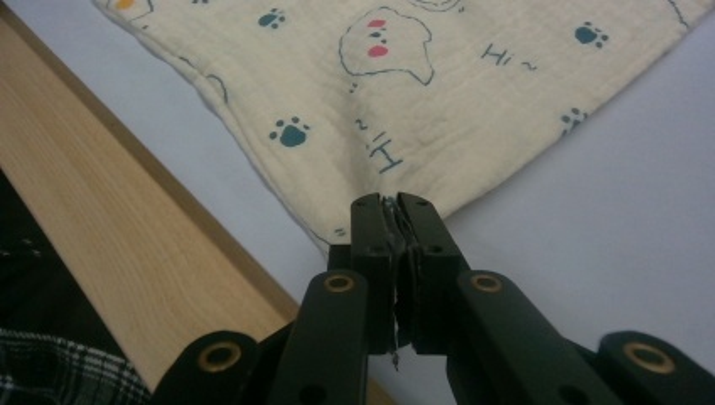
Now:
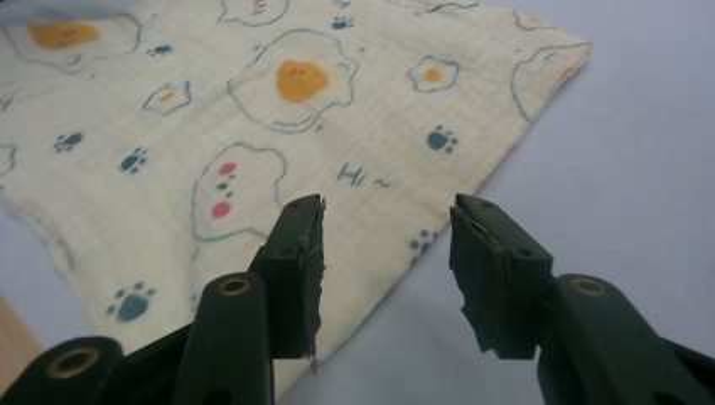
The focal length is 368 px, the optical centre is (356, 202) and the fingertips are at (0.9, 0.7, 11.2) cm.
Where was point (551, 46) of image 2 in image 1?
out of view
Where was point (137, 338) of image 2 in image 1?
[300, 160]
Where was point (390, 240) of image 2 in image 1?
[539, 112]
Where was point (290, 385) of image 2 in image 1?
[448, 215]
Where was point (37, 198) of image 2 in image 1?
[183, 38]
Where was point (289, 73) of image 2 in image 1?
out of view
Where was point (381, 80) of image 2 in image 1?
out of view
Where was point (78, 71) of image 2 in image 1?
out of view
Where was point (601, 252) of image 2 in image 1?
out of view
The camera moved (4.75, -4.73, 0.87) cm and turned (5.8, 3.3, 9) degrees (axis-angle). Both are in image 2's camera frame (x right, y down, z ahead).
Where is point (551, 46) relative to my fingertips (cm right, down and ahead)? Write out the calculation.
In image 1: out of view, so can't triangulate
Estimated depth ≈ 21.7 cm
Right of the camera = (x − centre x) × depth ÷ focal length = (551 − 356) × 21.7 ÷ 368 = 11.5 cm
Down from the camera = (y − centre y) × depth ÷ focal length = (46 − 202) × 21.7 ÷ 368 = -9.2 cm
From the fingertips = (right, down, depth) − fingertips = (11.5, -9.2, 21.7) − (0.9, 0.7, 11.2) = (10.6, -9.9, 10.5) cm
Between the fingers? no
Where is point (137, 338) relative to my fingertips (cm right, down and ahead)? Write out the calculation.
In image 1: (300, 160)
Lens distortion: small
Without the rotation = (300, 160) rotated by (-5.8, -3.3, -9) degrees = (276, 208)
Parallax in x = 276 − 137 = 139 px
Pixels from centre = 276 − 356 = -80 px
Depth = (focal length × move right − pixels from centre × move ahead) ÷ parallax = (368 × 4.75 − (-80) × 0.87) ÷ 139 = (1748 − (-69.6)) ÷ 139 = 1817.6 ÷ 139 = 13.1 cm
Right of the camera = (x − centre x) × depth ÷ focal length = (137 − 356) × 13.1 ÷ 368 = -7.8 cm
Down from the camera = (y − centre y) × depth ÷ focal length = (338 − 202) × 13.1 ÷ 368 = 4.8 cm
From the fingertips = (right, down, depth) − fingertips = (-7.8, 4.8, 13.1) − (0.9, 0.7, 11.2) = (-8.7, 4.1, 1.9) cm
Between the fingers? no
